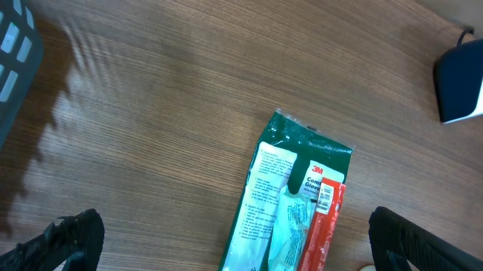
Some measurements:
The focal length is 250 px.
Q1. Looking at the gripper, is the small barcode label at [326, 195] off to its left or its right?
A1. right

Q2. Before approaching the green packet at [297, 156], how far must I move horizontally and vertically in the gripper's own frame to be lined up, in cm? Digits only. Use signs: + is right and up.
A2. (+7.1, -8.9)

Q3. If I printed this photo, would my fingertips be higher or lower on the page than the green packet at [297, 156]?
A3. Lower.

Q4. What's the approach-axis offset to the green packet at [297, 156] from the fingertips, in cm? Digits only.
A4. 19.9

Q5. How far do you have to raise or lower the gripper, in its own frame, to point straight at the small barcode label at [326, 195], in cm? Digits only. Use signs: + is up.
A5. -11.1

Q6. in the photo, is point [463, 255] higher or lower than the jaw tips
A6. Lower.

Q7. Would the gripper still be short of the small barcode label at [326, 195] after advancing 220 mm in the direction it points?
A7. Nope.

